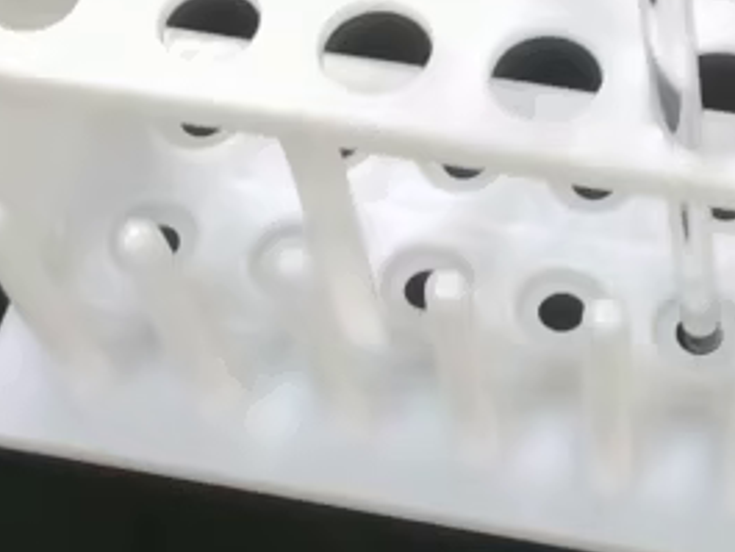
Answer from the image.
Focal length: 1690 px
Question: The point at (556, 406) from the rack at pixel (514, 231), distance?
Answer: 0.042m

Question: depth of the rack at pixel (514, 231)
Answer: 0.355m

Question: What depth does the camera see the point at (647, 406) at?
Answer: 0.330m

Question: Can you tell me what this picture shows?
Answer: It is a close-up of a white plastic test tube rack with round holes and upright pegs, with a clear tube standing in it on the right.

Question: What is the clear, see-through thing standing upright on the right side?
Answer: It looks like a clear test tube.

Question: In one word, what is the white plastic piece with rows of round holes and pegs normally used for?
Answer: Holding

